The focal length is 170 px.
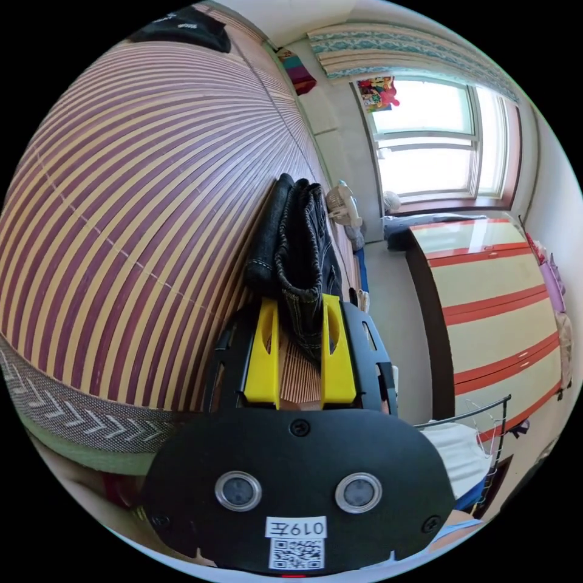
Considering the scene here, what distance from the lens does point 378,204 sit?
6.125 feet

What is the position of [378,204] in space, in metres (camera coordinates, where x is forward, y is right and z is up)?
(1.874, 1.068, 1.191)

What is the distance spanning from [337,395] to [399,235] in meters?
2.319

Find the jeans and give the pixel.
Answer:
[297, 242]

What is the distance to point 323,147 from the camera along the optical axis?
1.291 m

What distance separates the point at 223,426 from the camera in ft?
0.147

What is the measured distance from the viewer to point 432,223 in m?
1.542

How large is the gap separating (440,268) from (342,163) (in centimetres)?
144.2

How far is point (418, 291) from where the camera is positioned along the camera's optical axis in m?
1.635

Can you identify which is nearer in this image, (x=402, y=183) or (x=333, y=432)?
(x=333, y=432)

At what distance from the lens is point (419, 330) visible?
1506mm

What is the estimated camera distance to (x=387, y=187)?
1.860 meters

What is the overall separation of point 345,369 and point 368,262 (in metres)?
2.542

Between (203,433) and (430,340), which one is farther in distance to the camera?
(430,340)

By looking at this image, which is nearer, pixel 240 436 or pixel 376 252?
pixel 240 436

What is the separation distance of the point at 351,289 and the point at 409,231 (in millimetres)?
1275

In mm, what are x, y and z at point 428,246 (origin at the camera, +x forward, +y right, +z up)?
(1387, 1362, 518)

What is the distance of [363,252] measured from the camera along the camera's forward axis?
224.7cm

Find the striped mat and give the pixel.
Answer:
(139, 200)
